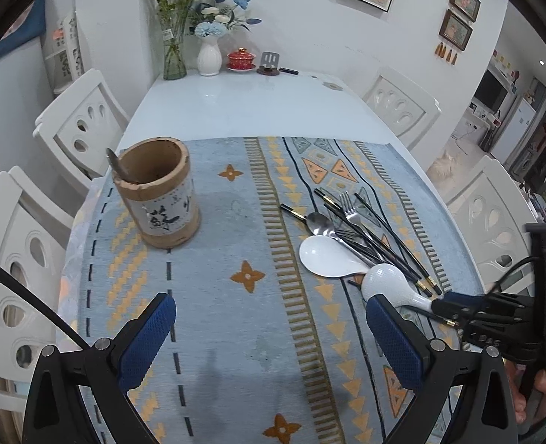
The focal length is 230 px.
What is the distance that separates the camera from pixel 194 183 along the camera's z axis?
370 millimetres

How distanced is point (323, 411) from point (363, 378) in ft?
0.218

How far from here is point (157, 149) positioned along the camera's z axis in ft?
0.822

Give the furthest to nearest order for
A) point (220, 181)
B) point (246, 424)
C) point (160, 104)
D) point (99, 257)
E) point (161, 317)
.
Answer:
point (160, 104) → point (220, 181) → point (99, 257) → point (246, 424) → point (161, 317)

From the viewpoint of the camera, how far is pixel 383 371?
0.740ft

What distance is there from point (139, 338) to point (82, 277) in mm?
275

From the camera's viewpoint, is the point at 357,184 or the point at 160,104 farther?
the point at 160,104

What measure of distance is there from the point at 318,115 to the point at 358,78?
1.922 feet

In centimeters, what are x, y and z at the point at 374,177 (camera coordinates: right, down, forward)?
(21.6, -9.6, 44.6)

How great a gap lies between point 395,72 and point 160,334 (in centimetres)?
101.4

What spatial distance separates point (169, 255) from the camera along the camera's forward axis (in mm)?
284

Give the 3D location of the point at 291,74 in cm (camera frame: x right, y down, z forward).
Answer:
(7.8, -61.0, 80.1)

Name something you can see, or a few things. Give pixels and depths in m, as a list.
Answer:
- white table (242, 104): 0.573 m
- metal utensil handle (117, 165): 0.196 m
- red lidded cup (241, 59): 0.683 m
- bamboo holder (158, 197): 0.212 m
- blue patterned mat (234, 316): 0.252 m

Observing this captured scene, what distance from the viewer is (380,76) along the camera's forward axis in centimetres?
73.8

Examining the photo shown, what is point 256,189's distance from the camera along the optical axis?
370 millimetres

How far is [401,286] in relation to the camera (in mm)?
282

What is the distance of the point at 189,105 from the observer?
0.547 metres

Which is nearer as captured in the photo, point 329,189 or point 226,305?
point 226,305
